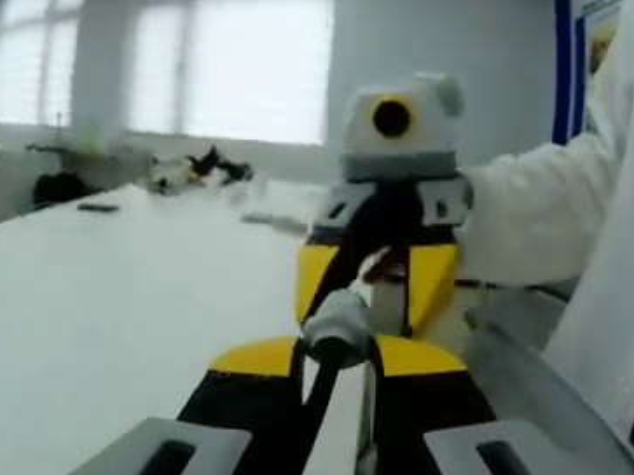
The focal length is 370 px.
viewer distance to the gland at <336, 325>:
0.11 metres
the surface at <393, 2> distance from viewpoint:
1.98 metres
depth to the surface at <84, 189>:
1.50 metres
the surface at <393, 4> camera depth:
1.98 metres
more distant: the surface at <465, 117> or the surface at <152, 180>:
The surface at <465, 117>
